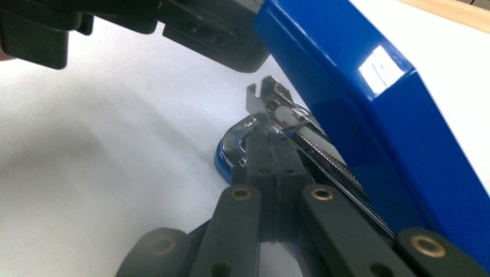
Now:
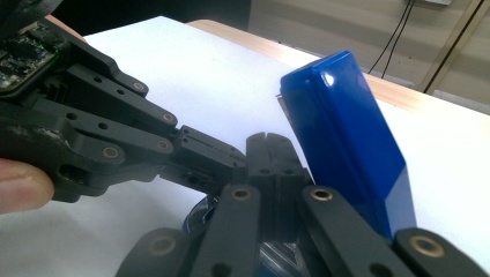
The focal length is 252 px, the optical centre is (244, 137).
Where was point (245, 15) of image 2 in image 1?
out of view
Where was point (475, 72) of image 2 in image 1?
out of view
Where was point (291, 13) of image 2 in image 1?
out of view
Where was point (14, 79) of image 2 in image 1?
out of view
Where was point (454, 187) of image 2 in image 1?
out of view
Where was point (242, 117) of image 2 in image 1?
hidden
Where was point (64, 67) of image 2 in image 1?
out of view
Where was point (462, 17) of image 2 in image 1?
out of view
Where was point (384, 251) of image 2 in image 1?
on the gripper
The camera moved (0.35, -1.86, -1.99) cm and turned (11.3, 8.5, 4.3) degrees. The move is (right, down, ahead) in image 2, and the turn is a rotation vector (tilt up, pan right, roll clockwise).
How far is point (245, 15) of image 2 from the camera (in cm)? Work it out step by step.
Match in image 1: out of view, so can't triangulate
Depth ≈ 114.4 cm
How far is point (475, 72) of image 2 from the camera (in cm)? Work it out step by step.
Match in image 1: out of view, so can't triangulate
Depth ≈ 106.0 cm
